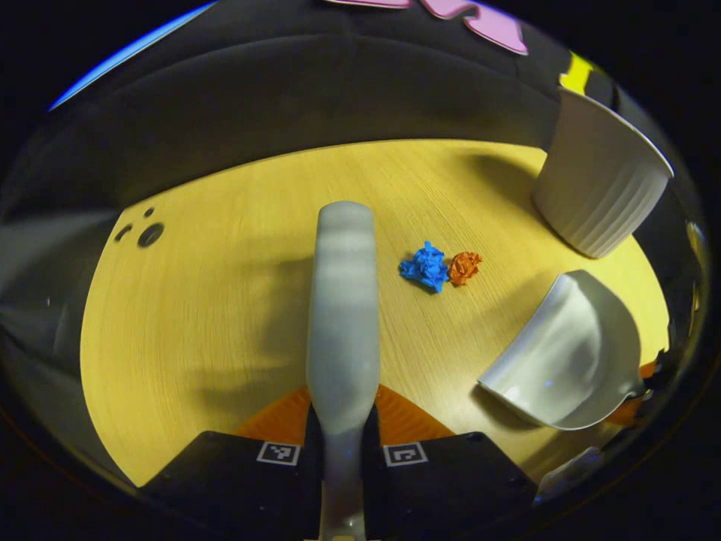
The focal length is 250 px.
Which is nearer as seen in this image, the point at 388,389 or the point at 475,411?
the point at 388,389

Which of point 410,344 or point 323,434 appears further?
point 410,344

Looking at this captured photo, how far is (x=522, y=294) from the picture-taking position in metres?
0.224

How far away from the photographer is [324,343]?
0.105 m

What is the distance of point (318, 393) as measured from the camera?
0.316 feet

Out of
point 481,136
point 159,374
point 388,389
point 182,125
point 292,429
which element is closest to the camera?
point 292,429

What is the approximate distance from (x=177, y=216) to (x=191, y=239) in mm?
79

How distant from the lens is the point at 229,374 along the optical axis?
0.169m

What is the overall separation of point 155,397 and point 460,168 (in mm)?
548

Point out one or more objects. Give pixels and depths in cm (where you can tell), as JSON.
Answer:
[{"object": "white ribbed garbage bin", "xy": [599, 188]}, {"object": "orange scrap", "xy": [465, 267], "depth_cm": 22.5}, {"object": "blue crumpled scrap", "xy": [424, 265], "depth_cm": 21.9}, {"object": "counter", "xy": [197, 315], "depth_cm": 19.7}, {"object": "small broom", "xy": [342, 300], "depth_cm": 11.4}]

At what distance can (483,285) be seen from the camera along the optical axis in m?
0.230

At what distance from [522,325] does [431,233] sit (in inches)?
6.12

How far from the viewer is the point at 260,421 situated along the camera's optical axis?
0.084 metres

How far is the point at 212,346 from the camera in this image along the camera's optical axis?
18.2 cm

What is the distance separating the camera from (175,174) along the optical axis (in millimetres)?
301

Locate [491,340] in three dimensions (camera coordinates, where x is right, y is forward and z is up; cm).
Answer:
(12.7, 19.6, -7.4)

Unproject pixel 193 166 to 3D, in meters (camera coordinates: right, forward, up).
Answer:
(-0.285, 0.306, 0.210)

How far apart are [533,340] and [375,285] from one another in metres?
0.188
